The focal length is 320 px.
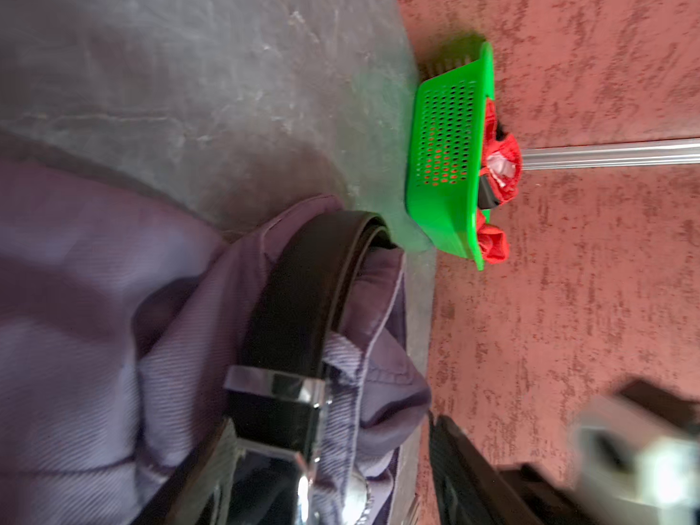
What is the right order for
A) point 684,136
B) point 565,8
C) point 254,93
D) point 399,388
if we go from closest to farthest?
point 254,93, point 399,388, point 565,8, point 684,136

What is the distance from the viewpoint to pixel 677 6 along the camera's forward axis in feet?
1.22

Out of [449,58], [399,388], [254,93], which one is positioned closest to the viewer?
[254,93]

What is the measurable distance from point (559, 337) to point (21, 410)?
0.80m

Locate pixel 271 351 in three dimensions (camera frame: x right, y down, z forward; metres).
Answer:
(-0.032, 0.034, 0.130)

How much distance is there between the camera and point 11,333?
0.08 metres

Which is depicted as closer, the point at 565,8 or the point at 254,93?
the point at 254,93

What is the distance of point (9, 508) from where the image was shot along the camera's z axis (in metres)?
0.08

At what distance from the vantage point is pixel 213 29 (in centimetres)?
14.5

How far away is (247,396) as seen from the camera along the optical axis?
0.12 meters

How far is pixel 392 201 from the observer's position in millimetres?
420

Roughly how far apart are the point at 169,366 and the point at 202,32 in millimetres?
137

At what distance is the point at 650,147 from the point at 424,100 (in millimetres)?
502

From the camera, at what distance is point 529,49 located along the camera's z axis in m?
0.46

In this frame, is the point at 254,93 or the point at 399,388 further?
the point at 399,388

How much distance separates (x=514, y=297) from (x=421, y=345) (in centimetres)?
24.0

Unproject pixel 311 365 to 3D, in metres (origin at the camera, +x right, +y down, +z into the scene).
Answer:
(-0.015, 0.037, 0.126)

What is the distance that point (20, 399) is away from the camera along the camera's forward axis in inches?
3.28

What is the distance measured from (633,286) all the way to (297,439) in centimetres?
77.7

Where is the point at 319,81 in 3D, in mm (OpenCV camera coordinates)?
(-23, -127, 236)

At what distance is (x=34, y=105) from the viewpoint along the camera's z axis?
9.0cm

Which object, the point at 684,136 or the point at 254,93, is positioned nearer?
the point at 254,93

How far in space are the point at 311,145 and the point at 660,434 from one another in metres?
0.24
